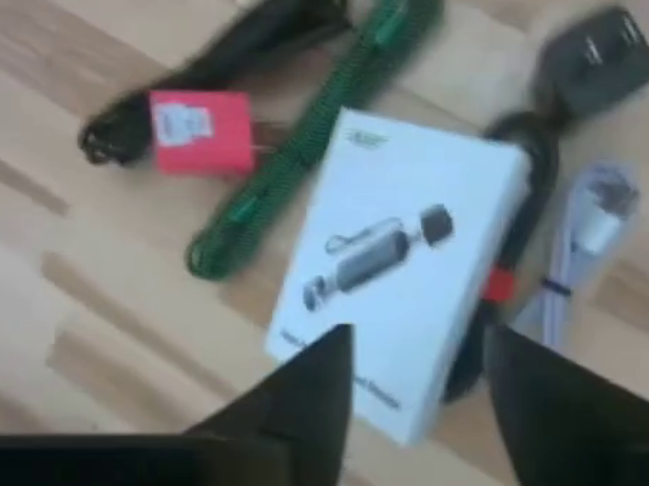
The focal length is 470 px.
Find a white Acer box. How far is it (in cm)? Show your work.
Location: (421, 192)
Edges: (302, 231), (476, 302)
Span in the image = √((476 − 302)² + (302 − 231)²) = 188 px
Real span ≈ 7.4 cm
Depth = focal length × real span ÷ span in the image = 470 × 7.4 ÷ 188 = 18.5 cm
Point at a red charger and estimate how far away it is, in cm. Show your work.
Location: (201, 119)
Edges: (154, 134), (251, 134)
Span in the image = 251 − 154 = 97 px
Real span ≈ 3.8 cm
Depth = focal length × real span ÷ span in the image = 470 × 3.8 ÷ 97 = 18.4 cm
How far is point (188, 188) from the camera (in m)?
0.238
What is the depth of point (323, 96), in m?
0.206
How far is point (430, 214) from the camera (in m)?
0.175
